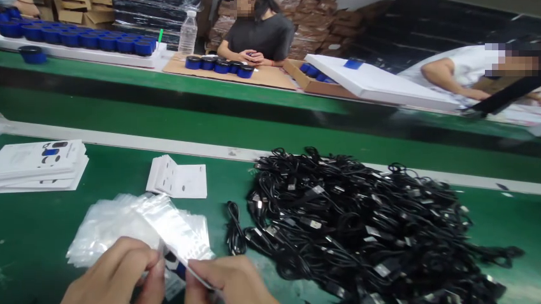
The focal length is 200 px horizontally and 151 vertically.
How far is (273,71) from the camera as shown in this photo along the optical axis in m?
0.90

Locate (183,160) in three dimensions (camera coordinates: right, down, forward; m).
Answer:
(-0.160, 0.024, 0.360)

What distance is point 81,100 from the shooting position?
42.7cm

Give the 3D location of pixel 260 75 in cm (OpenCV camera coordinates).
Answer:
(-2.8, -42.0, 80.4)

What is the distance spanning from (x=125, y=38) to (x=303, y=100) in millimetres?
698

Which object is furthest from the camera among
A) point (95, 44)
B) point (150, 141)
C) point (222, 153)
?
point (95, 44)

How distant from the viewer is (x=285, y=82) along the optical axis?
0.83m

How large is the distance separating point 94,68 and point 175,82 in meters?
0.29

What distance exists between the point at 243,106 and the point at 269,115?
0.353 feet

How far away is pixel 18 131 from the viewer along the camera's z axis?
24.9cm

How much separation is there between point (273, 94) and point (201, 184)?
0.53 metres

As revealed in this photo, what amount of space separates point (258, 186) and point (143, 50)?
0.67m

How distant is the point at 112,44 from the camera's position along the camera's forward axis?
1.559 feet

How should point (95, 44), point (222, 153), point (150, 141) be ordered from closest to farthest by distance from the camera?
point (150, 141)
point (222, 153)
point (95, 44)

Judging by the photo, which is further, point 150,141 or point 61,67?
point 61,67

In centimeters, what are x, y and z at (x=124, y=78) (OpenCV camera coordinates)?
(-43.5, -29.1, 47.7)

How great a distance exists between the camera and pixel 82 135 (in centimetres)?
30.4

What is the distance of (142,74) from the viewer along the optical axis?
533mm

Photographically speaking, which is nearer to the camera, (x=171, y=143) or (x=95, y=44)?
(x=171, y=143)

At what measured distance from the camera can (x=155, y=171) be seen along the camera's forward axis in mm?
290

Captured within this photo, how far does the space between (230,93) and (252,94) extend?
0.261ft

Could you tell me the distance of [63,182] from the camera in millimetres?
232
